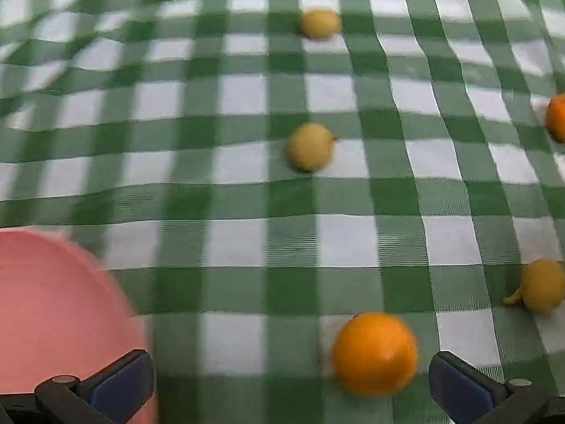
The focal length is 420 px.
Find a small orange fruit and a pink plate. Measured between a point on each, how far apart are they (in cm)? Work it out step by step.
Small orange fruit: at (376, 353), depth ≈ 17.4 cm
Pink plate: at (13, 309), depth ≈ 19.9 cm
Offset in the image plane ≈ 19.4 cm
Depth offset = 19.9 − 17.4 = 2.5 cm
Total distance = √(offset in the image plane² + depth offset²) = √(19.4² + 2.5²) = 19.6 cm
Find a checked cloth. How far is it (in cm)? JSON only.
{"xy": [82, 55], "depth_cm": 29.4}
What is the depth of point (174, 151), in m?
0.26
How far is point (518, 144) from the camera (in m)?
0.27
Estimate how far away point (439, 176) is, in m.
0.25
